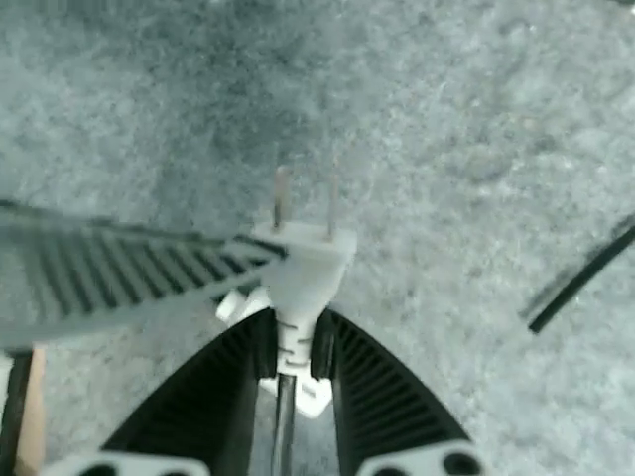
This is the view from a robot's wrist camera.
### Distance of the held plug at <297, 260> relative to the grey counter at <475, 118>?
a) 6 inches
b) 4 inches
b)

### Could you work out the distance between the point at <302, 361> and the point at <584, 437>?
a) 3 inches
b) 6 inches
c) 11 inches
b)

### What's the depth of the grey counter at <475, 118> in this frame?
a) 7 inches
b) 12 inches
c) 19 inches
a)

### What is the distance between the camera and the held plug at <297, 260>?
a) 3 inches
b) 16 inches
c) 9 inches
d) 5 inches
d)

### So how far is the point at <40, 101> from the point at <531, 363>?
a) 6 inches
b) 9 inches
b)

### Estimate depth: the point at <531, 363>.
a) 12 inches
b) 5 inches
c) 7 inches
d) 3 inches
c)

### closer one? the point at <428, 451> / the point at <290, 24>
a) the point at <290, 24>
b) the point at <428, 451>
b)

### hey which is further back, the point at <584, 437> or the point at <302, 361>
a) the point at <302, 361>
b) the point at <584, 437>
b)

